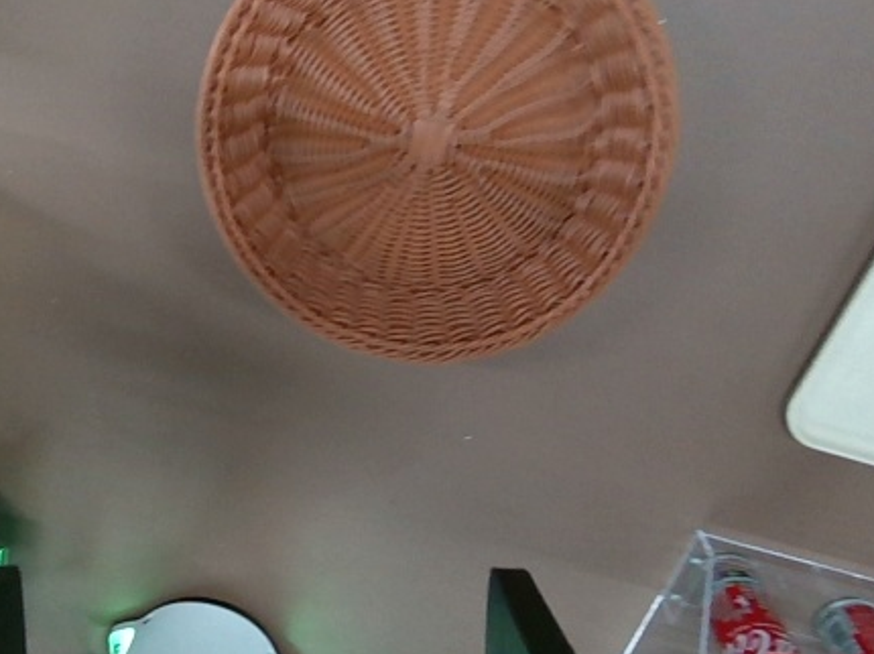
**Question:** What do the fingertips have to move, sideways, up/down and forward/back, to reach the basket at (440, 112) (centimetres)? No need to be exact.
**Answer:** Right: 9cm, up: 13cm, forward: 39cm.

